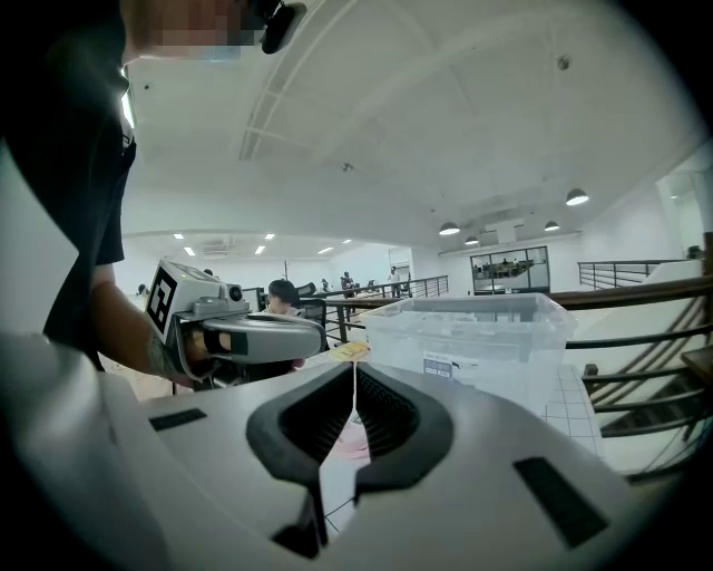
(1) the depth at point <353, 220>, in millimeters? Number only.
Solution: 3698
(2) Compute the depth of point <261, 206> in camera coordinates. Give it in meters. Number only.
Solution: 2.444
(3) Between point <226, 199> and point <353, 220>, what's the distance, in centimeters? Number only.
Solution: 255.1
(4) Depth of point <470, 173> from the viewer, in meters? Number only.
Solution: 3.300
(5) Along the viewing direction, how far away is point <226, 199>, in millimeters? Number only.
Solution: 2074
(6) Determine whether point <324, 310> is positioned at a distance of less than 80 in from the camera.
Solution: yes
